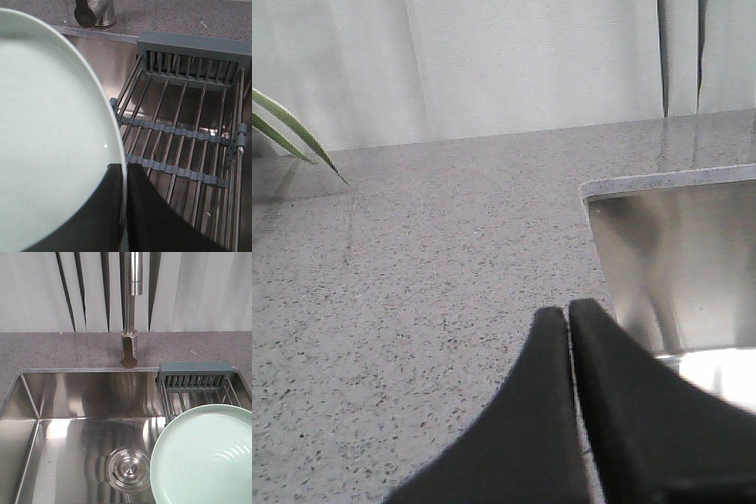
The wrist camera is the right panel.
The Euclidean distance from pixel column 682, row 113 to the counter at column 391, row 272 measures 40 cm.
The counter at column 391, row 272 has a depth from the camera of 34 cm.
Along the camera's viewing axis, pixel column 648, row 220 is 48 cm out.
The distance from the camera to pixel column 682, row 113 is 57 cm.
